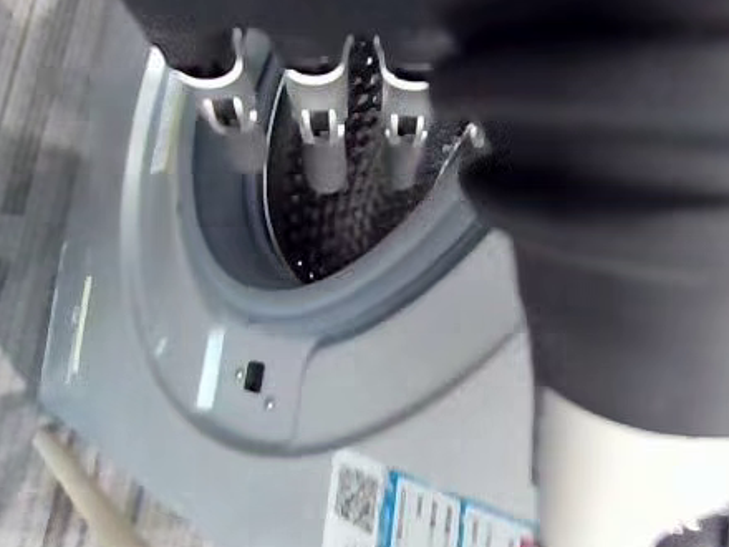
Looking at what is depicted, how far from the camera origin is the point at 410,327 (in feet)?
0.684

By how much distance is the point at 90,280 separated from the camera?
0.493m

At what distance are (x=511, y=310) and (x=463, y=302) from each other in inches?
0.86

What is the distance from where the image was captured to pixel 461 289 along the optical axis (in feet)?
0.630

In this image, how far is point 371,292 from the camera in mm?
230

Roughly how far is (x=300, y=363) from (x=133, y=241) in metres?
0.257

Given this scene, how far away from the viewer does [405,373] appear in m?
0.205

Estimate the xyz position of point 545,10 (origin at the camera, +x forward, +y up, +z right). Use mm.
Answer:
(47, 25, 17)

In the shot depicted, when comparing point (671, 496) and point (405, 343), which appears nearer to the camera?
point (671, 496)

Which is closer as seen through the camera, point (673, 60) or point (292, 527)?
point (673, 60)

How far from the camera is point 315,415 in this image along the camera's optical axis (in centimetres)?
24.3

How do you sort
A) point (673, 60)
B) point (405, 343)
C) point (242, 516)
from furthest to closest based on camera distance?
point (242, 516) → point (405, 343) → point (673, 60)

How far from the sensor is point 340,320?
244 millimetres

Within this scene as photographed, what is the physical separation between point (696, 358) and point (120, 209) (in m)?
0.499

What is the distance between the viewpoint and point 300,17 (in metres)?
0.071

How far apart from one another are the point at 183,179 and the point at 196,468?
0.213m

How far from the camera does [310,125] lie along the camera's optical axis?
6.83 inches

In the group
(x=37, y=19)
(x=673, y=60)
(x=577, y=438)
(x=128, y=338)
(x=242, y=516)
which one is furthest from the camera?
(x=37, y=19)

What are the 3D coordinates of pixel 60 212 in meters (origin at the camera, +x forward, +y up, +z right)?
(0.598, 0.072, -0.358)

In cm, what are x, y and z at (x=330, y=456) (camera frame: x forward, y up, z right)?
(22.6, -8.1, -1.5)

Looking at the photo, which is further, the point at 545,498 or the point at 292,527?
the point at 292,527

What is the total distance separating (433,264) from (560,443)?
145mm

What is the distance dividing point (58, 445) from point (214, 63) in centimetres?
58.9
